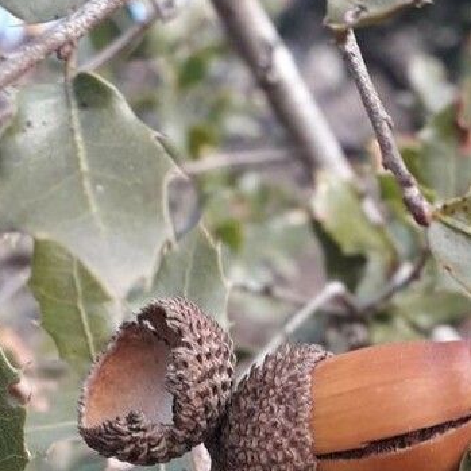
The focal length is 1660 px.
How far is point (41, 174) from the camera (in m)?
0.211
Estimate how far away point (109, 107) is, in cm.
21.3
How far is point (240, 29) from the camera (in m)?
0.318
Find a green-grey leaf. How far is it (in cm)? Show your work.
Pixel: (87, 178)
Edges: (30, 87), (146, 278)
Span in pixels = sqrt((146 - 30)^2 + (278 - 87)^2) = 223 px
Actual span ≈ 2.9 cm
Distance = focal length * actual span / span in pixels = 1660 * 2.9 / 223 = 21.6 cm
